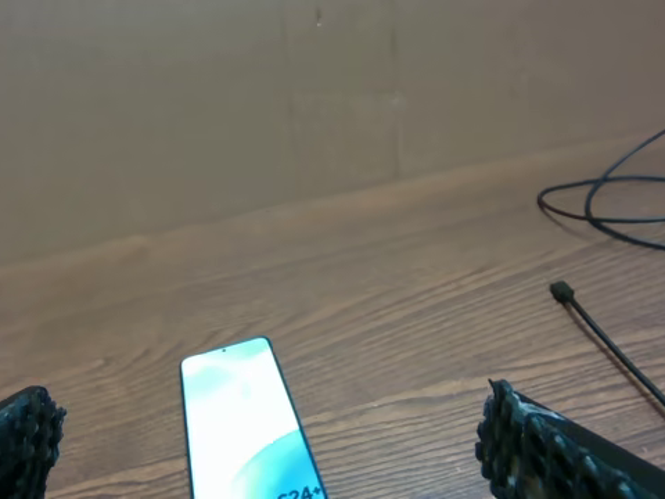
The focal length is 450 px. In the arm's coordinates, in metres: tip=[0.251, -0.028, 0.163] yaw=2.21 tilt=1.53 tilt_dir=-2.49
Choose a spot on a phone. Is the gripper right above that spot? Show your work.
Phone: at (250, 455)
Spot straight below the gripper: below the picture
Gap right in the picture ~ -0.034 m
Gap up in the picture ~ 0.116 m
Picture right, in the arm's axes = (cos(yaw), sin(yaw)) = (cos(2.21), sin(2.21)) = (-0.597, 0.803)
Picture up, in the arm's axes = (-sin(yaw), cos(yaw)) = (-0.803, -0.597)
Move = gap right * picture right + gap up * picture up = -0.034 * (-0.597, 0.803) + 0.116 * (-0.803, -0.597) = (-0.073, -0.097) m
New position = tip + move = (0.251, -0.028) + (-0.073, -0.097) = (0.178, -0.125) m
Length of the move = sqrt((-0.073)**2 + (-0.097)**2) = 0.121 m
Lined up (within 0.02 m)? 0.121 >= 0.02, so no
